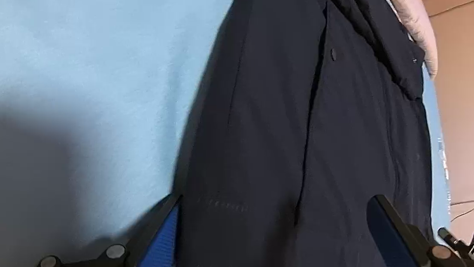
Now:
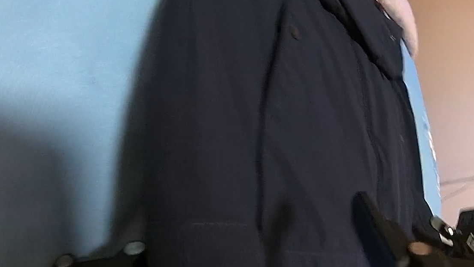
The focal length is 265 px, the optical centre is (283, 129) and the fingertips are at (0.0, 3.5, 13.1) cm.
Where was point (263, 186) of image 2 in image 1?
[305, 181]
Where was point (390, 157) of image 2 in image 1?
[407, 171]
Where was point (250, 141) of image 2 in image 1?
[296, 146]
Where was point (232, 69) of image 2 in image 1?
[284, 84]
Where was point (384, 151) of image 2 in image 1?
[401, 165]
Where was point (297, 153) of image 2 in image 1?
[331, 160]
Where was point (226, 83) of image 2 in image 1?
[280, 96]
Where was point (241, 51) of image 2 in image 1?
[290, 69]
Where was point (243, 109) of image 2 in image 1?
[291, 119]
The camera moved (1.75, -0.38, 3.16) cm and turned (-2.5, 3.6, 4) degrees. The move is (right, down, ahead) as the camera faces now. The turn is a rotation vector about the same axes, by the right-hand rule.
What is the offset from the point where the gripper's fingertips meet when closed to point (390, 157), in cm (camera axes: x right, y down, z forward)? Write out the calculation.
Same point in image 1: (407, 171)
Lens distortion: too large to triangulate
Estimated depth ≈ 31.9 cm
Right of the camera ≈ 13.8 cm
Down from the camera ≈ 3.6 cm
From the fingertips = (right, down, depth) - fingertips = (13.8, 3.6, 31.9) - (0.0, 3.5, 13.1) = (13.8, 0.1, 18.8) cm
If I closed now, would that point be between the fingertips? no
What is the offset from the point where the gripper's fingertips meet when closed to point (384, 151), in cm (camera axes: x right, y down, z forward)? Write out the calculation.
Same point in image 1: (401, 165)
Lens distortion: too large to triangulate
Estimated depth ≈ 30.8 cm
Right of the camera ≈ 12.4 cm
Down from the camera ≈ 2.7 cm
From the fingertips = (right, down, depth) - fingertips = (12.4, 2.7, 30.8) - (0.0, 3.5, 13.1) = (12.4, -0.8, 17.7) cm
If I closed now, would that point be between the fingertips? no
